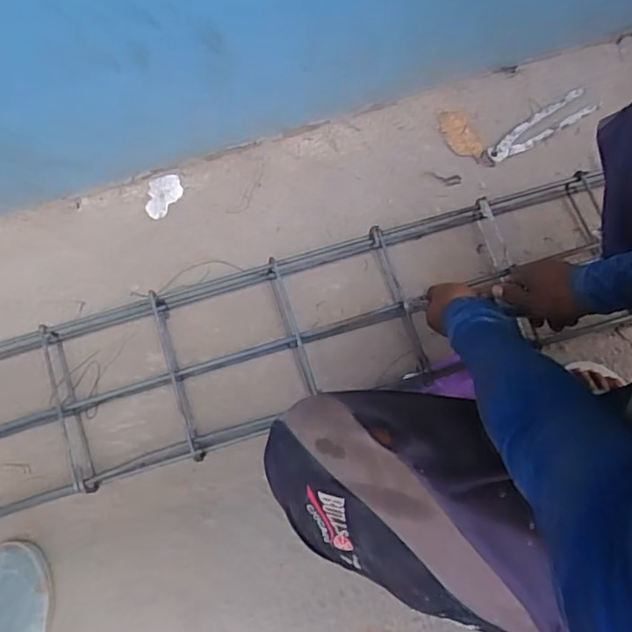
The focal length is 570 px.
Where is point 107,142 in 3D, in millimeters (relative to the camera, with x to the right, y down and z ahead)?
(-314, -261, 863)

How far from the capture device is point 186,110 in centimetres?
85.9

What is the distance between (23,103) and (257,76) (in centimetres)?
32.2

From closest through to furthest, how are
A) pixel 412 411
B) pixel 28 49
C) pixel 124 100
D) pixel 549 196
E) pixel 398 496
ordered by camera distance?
pixel 398 496 < pixel 412 411 < pixel 28 49 < pixel 124 100 < pixel 549 196

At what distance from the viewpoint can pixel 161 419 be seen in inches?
33.27

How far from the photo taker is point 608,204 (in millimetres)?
615

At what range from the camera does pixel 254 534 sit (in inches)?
30.94

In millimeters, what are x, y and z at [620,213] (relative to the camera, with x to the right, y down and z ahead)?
(320, -108, 603)

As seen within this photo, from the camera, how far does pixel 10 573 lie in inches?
29.36

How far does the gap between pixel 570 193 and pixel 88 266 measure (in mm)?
779

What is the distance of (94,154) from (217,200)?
196mm

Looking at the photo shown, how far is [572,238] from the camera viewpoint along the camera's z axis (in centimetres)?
91.5

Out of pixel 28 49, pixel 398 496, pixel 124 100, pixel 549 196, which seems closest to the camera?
pixel 398 496

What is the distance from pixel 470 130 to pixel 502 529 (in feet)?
2.353

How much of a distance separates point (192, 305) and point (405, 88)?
50.9cm

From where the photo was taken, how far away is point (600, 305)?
23.32 inches

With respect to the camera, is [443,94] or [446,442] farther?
[443,94]

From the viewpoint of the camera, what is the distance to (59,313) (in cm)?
89.1

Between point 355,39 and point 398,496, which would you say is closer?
point 398,496

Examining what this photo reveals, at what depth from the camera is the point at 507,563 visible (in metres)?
0.443

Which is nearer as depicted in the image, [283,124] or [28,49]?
[28,49]

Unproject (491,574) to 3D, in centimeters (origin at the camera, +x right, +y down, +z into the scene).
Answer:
(13.6, 20.1, 44.6)

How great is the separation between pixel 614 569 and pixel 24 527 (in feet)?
2.671
